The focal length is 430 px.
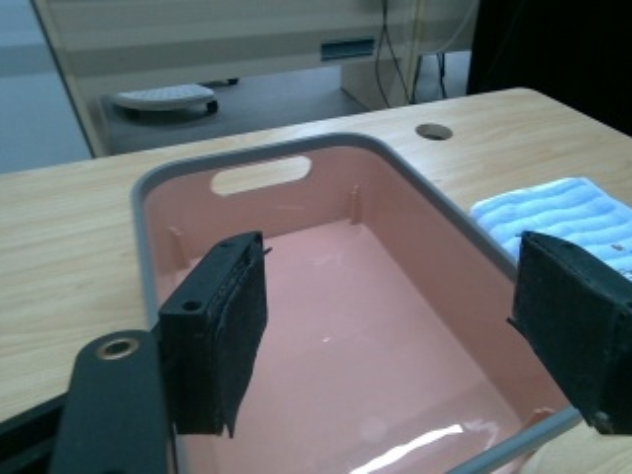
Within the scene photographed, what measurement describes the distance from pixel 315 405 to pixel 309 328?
2.38 inches

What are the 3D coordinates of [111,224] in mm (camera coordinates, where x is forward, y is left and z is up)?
(417, 191, 12)

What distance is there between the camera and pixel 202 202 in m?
0.35

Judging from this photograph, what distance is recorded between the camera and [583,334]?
0.240 feet

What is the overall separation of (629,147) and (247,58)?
119.4 centimetres

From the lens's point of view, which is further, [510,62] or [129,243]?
[510,62]

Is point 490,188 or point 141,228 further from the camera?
point 490,188

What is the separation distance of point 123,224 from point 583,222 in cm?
43.5

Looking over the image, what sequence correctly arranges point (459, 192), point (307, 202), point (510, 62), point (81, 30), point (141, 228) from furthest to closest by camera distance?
point (510, 62), point (81, 30), point (459, 192), point (307, 202), point (141, 228)

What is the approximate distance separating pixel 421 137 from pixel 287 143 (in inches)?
10.28

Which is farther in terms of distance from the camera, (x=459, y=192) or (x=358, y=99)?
(x=358, y=99)

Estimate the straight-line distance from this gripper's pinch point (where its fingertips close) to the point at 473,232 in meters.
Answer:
0.17

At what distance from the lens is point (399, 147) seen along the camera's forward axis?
528 millimetres

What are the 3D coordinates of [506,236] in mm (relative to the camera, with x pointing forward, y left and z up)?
(368, -169, 1)

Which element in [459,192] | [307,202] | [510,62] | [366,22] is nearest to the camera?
[307,202]

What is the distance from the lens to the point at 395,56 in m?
1.59

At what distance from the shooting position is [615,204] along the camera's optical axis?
402 mm

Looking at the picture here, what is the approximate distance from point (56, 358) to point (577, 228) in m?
0.44

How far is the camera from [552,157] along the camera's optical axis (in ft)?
1.67

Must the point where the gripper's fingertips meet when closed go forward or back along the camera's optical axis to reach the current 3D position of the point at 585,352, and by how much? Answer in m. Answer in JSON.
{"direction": "back", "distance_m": 0.038}

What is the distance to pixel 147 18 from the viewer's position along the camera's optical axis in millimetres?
1253

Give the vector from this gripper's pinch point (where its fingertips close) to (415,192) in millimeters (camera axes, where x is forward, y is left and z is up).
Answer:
(203, -56, 35)

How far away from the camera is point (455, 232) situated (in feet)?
0.92

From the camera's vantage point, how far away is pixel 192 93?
1.85 metres

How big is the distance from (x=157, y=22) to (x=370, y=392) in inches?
52.14

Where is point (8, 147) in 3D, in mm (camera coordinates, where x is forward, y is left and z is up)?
(1255, 856, 252)

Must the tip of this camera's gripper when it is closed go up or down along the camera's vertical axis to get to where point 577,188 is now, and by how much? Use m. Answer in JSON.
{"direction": "up", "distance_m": 0.051}
